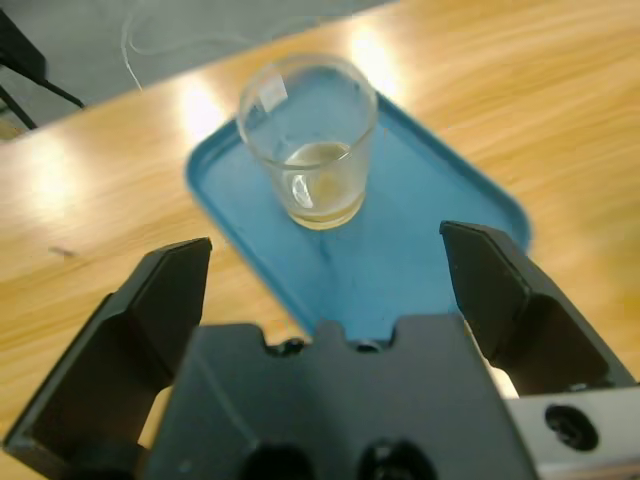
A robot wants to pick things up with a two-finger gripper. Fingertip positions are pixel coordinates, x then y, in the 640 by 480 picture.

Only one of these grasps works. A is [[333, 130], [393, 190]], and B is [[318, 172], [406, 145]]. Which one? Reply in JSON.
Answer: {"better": "A", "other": "slips"}

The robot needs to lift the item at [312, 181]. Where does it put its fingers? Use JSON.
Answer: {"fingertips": [[250, 176], [377, 129]]}

